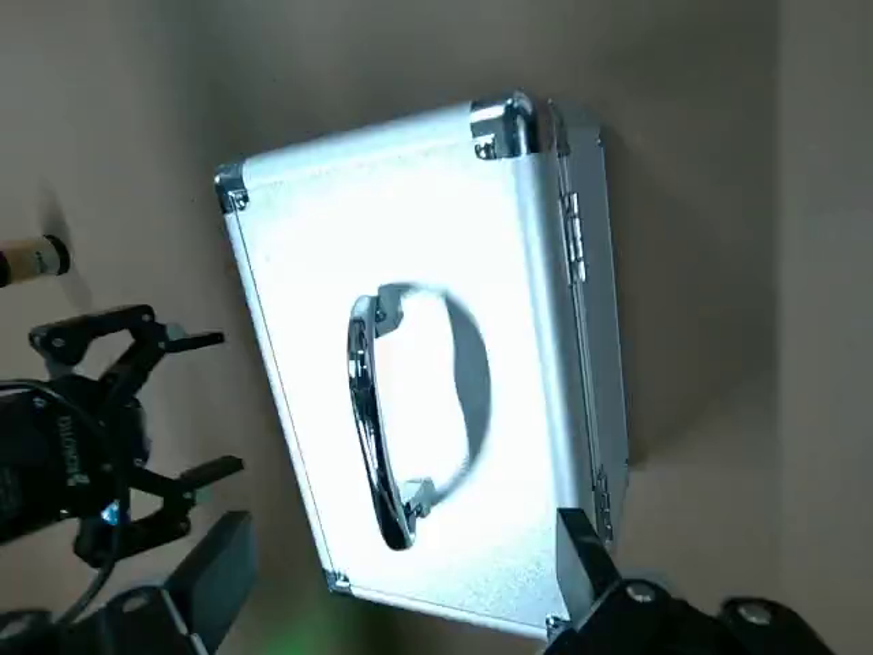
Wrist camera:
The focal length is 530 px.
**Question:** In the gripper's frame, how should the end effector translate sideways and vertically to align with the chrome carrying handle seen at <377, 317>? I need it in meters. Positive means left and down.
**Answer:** (+0.018, -0.051)

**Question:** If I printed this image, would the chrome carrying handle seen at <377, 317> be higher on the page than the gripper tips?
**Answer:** yes

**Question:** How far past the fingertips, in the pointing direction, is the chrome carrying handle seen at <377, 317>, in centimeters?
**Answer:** 7.7

